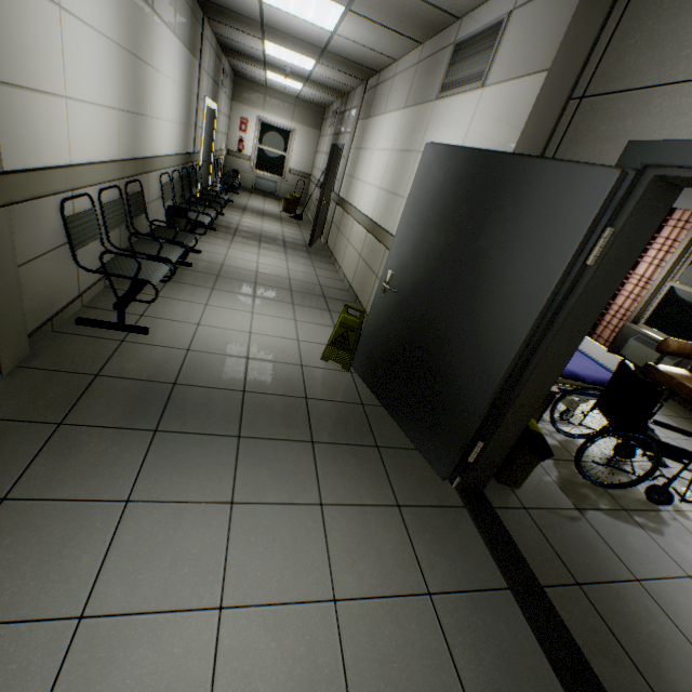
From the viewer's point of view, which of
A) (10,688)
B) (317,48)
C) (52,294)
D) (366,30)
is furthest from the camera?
(317,48)

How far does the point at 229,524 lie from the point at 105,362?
1.64m

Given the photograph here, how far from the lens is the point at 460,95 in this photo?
3227 mm

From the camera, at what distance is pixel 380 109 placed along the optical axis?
5.64 m

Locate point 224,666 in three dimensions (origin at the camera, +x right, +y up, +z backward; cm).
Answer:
(-45, -120, -129)

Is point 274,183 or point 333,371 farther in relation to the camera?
point 274,183

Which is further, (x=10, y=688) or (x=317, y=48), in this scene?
(x=317, y=48)

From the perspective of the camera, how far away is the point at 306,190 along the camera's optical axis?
13086mm

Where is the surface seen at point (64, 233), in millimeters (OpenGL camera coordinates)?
(-2183, 876, -2682)

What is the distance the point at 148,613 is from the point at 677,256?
315 inches

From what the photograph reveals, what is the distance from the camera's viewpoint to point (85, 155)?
9.24 feet

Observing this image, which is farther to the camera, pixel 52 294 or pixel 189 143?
pixel 189 143

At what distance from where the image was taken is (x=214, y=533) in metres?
1.71

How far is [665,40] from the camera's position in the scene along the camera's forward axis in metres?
1.55

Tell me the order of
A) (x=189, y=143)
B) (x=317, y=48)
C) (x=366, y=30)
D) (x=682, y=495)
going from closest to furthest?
1. (x=682, y=495)
2. (x=366, y=30)
3. (x=317, y=48)
4. (x=189, y=143)

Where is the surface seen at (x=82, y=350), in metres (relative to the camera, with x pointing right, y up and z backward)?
(-1.99, -0.04, -2.61)

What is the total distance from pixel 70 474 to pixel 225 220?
23.1ft

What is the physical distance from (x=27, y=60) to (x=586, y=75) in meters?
3.19

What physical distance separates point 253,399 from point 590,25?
10.2 feet

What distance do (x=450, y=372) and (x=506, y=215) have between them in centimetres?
103

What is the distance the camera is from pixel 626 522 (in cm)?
263

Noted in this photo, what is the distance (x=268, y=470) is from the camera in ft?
6.97

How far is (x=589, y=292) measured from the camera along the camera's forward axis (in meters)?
1.76
